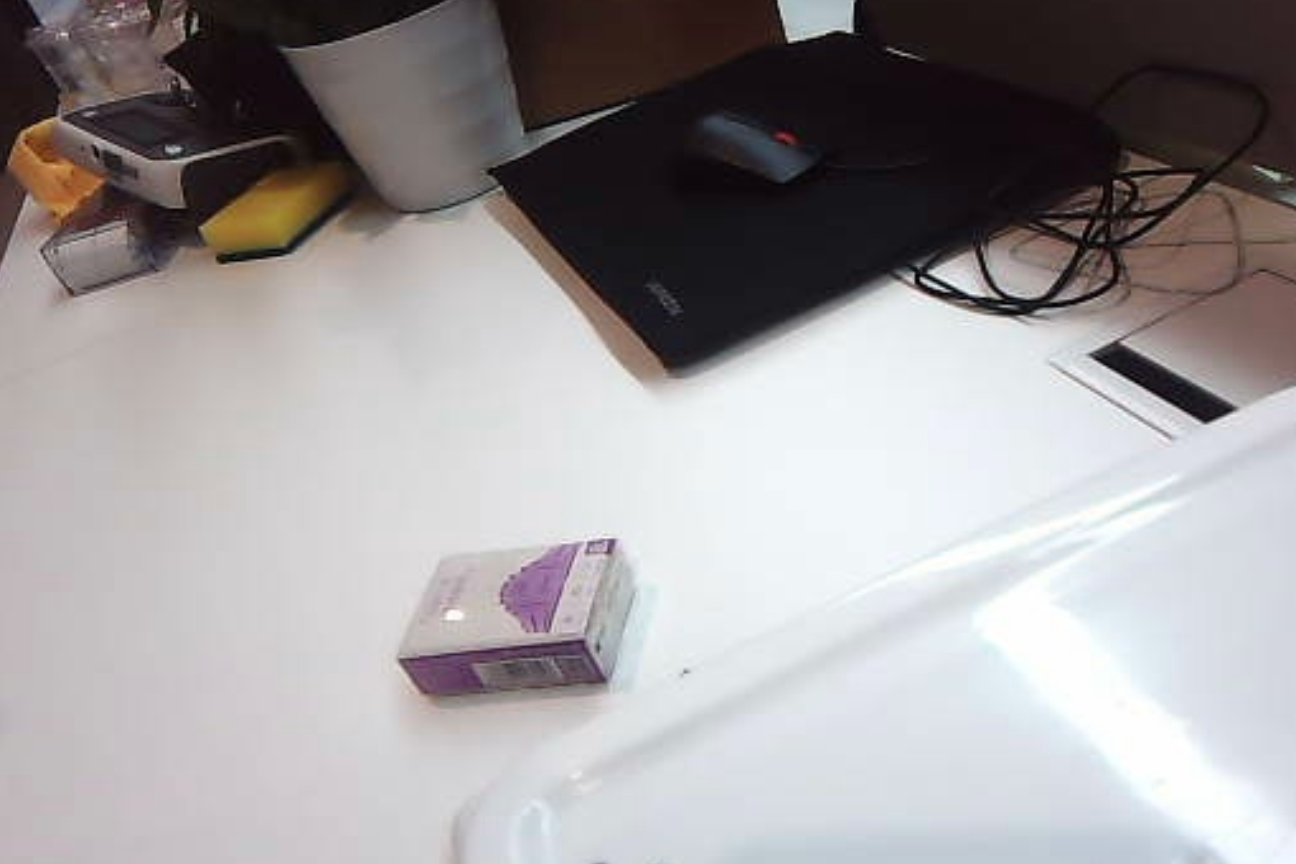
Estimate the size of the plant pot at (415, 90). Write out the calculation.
Physical size ≈ 13.3 cm
Edges: (388, 27), (449, 204)
Size in pixels = √((449 - 388)² + (204 - 27)²) = 187 px
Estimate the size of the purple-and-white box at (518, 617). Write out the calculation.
Physical size ≈ 8.0 cm
Edges: (410, 626), (627, 608)
Size in pixels = √((627 - 410)² + (626 - 608)²) = 218 px
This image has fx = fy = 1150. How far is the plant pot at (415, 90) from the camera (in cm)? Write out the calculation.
Depth = focal length × physical size / size in pixels = 1150 × 13.3 / 187 = 81.8 cm
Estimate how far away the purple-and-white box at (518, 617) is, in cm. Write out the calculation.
Depth = focal length × physical size / size in pixels = 1150 × 8.0 / 218 = 42.2 cm
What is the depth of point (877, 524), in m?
0.455
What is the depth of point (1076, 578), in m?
0.181
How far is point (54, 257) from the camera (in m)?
0.908
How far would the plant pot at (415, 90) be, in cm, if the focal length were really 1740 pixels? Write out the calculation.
Depth = focal length × physical size / size in pixels = 1740 × 13.3 / 187 = 123.8 cm
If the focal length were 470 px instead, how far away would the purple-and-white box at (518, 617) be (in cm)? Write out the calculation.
Depth = focal length × physical size / size in pixels = 470 × 8.0 / 218 = 17.2 cm
